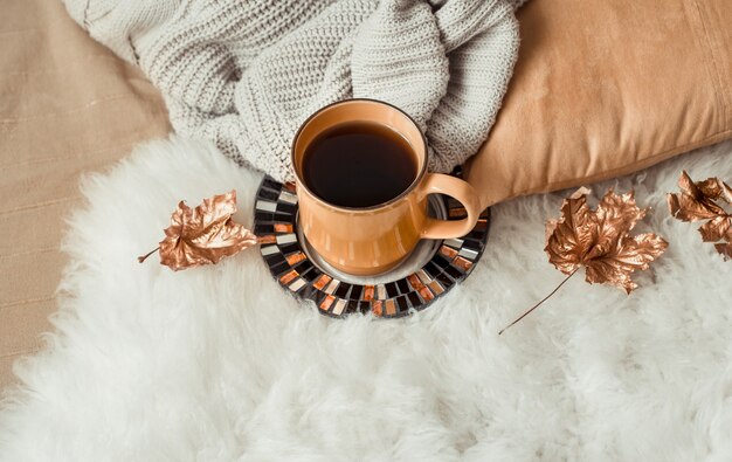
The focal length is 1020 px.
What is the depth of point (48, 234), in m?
0.717
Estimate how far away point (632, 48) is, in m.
0.694
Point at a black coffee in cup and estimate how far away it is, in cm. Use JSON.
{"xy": [359, 164], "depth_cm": 66.3}
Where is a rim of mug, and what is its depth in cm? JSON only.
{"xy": [378, 205], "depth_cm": 62.4}
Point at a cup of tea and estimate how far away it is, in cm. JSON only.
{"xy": [371, 186], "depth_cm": 65.3}
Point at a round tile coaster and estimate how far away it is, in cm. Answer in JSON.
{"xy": [354, 289], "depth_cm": 68.2}
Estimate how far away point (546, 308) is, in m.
0.687
